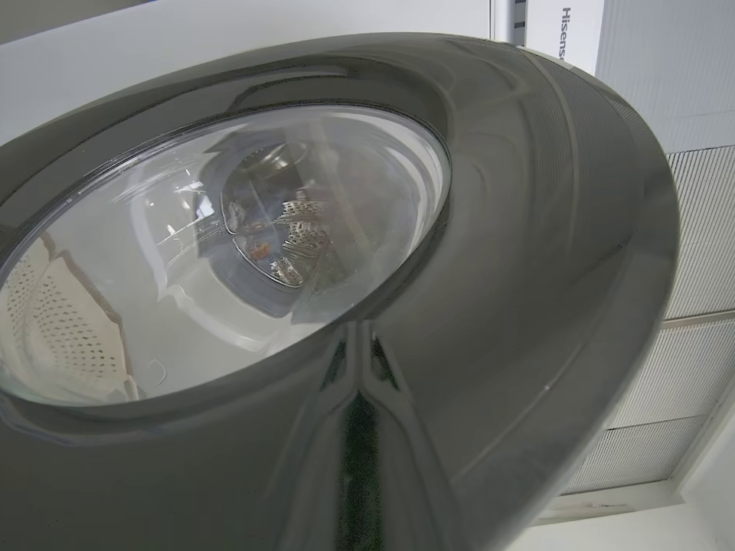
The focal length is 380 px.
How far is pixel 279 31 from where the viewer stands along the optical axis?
1.159ft

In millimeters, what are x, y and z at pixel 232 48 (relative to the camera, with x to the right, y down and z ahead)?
(-135, -227, 362)

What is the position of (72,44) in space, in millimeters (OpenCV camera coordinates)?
(-300, -235, 358)

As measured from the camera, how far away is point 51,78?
37.7cm

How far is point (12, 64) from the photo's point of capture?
14.45 inches

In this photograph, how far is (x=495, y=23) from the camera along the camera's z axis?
34.6 cm

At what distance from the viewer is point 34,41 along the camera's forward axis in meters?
0.355

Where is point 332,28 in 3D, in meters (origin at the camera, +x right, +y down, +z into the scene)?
(-0.034, -0.240, 0.353)

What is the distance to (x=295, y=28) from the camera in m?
0.352

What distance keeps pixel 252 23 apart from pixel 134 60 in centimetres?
13.1

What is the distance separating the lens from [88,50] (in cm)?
36.1

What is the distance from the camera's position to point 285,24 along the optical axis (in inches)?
13.76

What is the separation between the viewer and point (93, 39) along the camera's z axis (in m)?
0.355
